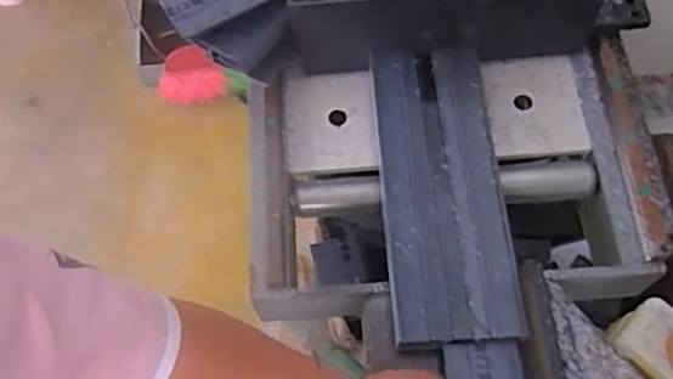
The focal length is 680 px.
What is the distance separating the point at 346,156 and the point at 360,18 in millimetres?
138

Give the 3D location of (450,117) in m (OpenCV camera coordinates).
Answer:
(0.113, -0.072, 0.677)

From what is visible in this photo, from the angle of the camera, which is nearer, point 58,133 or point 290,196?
point 290,196

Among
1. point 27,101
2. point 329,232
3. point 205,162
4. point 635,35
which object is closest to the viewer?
point 635,35

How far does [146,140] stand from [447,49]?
1052mm

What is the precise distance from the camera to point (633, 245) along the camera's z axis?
0.646m

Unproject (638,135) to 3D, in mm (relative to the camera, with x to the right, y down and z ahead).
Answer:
(309, -55, 699)

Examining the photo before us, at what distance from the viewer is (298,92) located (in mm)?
735

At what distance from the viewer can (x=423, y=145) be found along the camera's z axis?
66.3 centimetres

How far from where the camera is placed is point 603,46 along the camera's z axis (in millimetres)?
734

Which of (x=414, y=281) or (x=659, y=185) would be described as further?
(x=659, y=185)

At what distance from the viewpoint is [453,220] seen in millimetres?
623

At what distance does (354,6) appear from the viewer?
0.640 meters

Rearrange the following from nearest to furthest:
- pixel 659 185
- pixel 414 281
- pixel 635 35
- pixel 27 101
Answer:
pixel 414 281 → pixel 659 185 → pixel 635 35 → pixel 27 101

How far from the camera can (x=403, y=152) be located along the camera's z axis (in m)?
0.661

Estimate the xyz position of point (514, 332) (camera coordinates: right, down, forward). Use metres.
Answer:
(0.151, 0.121, 0.580)

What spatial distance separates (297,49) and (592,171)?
0.321 meters

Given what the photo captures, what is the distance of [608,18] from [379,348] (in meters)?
0.409

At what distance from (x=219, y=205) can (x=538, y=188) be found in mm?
928

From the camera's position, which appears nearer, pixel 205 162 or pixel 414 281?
pixel 414 281

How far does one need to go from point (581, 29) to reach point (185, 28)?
0.396 meters

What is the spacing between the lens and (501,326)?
23.03 inches

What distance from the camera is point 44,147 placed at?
1579mm
